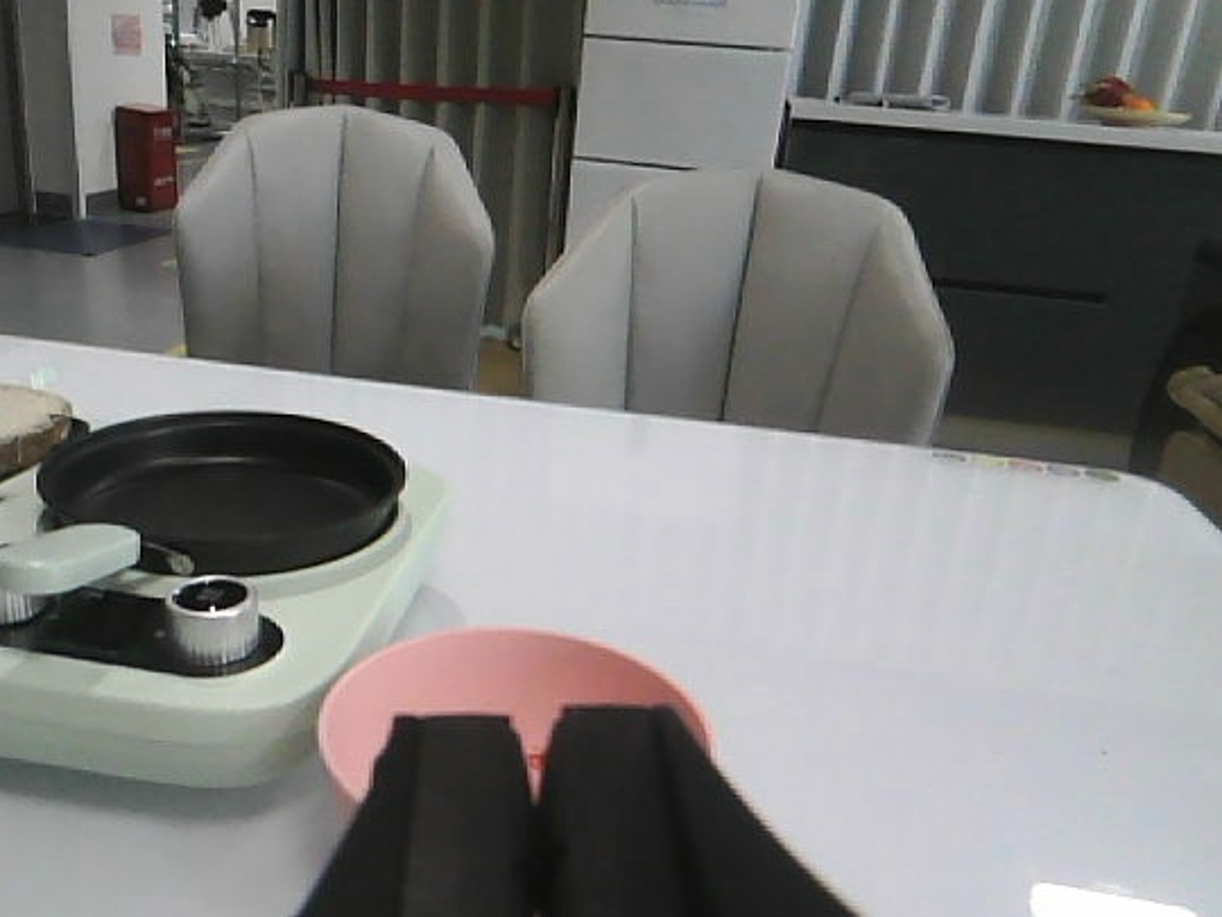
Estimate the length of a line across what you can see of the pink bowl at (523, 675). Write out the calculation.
True size ≈ 12.8 cm
Edge pixels: (321, 721), (684, 693)
Apparent size = √((684 - 321)² + (721 - 693)²) = 364 px
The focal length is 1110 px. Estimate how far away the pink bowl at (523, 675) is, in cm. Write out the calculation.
Depth = focal length × true size / apparent size = 1110 × 12.8 / 364 = 39.0 cm
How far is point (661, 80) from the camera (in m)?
3.054
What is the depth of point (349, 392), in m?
0.897
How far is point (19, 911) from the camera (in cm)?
35.8
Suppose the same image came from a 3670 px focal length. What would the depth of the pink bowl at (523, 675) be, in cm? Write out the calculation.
Depth = focal length × true size / apparent size = 3670 × 12.8 / 364 = 129.1 cm
